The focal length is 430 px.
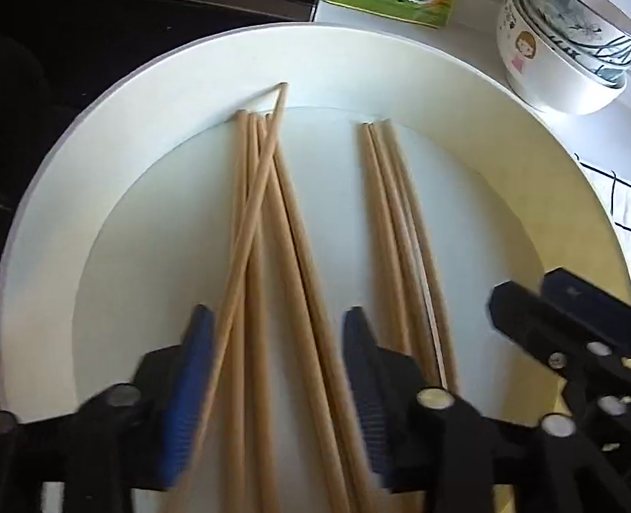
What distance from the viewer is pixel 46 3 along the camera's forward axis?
0.273 m

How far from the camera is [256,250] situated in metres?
0.196

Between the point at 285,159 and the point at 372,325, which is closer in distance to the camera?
the point at 372,325

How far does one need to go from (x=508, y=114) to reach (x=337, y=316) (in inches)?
5.84

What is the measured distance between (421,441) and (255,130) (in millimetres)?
184

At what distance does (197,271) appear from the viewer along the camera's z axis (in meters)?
0.192

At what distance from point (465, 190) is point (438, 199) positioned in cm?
2.2

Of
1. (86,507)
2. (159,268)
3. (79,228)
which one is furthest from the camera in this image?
(159,268)

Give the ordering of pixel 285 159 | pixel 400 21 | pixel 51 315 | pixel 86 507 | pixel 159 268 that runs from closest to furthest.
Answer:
pixel 86 507, pixel 51 315, pixel 159 268, pixel 285 159, pixel 400 21

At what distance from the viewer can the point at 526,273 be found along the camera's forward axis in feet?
0.767

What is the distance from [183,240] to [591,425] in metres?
0.181

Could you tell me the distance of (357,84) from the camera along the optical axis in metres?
0.229

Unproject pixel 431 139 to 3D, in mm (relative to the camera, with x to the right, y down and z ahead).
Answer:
(74, -71, 251)

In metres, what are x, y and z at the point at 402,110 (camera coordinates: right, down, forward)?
(0.054, -0.087, 0.241)

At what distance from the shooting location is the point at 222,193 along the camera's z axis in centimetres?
21.0

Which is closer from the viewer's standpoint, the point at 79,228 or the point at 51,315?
the point at 51,315

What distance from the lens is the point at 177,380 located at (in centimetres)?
8.6

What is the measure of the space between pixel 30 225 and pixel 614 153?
482mm

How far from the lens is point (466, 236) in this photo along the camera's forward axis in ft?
0.765

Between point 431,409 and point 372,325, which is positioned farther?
point 372,325

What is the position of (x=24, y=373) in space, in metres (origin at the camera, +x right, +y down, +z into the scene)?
(-0.099, 0.044, 0.118)

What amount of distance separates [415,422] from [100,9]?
37.3 cm

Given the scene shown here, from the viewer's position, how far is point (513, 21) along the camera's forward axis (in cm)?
28.0
